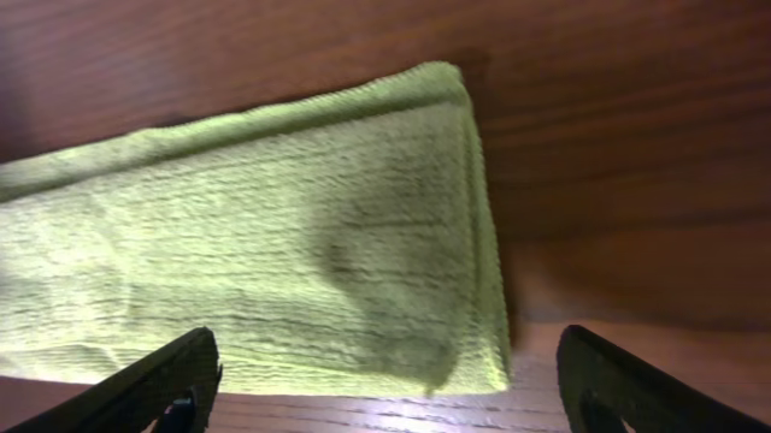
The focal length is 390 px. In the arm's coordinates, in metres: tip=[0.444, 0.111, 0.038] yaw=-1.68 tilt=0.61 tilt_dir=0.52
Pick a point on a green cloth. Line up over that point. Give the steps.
Green cloth: at (280, 224)
Where the gripper would land: (413, 334)
Error right in the picture ≈ -0.045 m
Error up in the picture ≈ 0.033 m
Picture right, in the arm's axes = (cos(yaw), sin(yaw)) = (cos(-1.68), sin(-1.68)) = (-0.109, -0.994)
Picture up, in the arm's axes = (-sin(yaw), cos(yaw)) = (0.994, -0.109)
Move = error right × picture right + error up × picture up = -0.045 × (-0.109, -0.994) + 0.033 × (0.994, -0.109) = (0.038, 0.041) m
Target = tip + move = (0.444, 0.111) + (0.038, 0.041) = (0.482, 0.152) m
Length of the move = √(0.038² + 0.041²) = 0.056 m
Lined up already (within 0.02 m)? 0.056 ≥ 0.02, so no
